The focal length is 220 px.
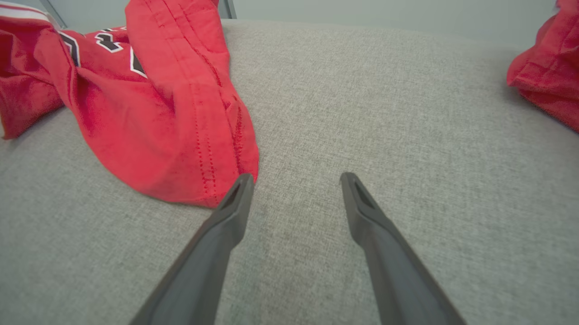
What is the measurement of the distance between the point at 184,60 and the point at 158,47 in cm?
3.8

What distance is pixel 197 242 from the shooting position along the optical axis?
0.230ft

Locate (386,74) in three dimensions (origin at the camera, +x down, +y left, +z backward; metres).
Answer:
(-0.073, -0.079, -0.181)

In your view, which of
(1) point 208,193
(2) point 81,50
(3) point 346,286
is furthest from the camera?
(2) point 81,50

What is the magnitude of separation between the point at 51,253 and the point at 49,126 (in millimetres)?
122

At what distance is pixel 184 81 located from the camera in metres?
0.145

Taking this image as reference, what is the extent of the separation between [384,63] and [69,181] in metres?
0.252

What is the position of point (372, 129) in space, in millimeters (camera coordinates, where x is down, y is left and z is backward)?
(-21, -52, -141)

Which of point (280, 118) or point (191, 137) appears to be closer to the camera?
point (191, 137)

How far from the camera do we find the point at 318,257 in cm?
10.0

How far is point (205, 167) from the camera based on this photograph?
0.114 metres

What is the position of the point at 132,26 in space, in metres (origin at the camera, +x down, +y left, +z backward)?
(-0.134, 0.152, -0.211)

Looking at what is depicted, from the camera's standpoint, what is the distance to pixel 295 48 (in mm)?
224

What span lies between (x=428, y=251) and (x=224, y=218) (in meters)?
0.088

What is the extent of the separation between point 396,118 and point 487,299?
104mm

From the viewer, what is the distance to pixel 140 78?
186 millimetres

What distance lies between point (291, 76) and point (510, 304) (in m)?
0.186

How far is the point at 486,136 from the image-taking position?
13.3 centimetres

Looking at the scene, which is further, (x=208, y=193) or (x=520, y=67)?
(x=520, y=67)

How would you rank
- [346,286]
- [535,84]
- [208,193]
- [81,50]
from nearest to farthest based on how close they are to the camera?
[346,286], [208,193], [535,84], [81,50]

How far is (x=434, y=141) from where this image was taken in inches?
5.24

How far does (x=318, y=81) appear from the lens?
178 millimetres

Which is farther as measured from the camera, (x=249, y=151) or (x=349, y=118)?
(x=349, y=118)
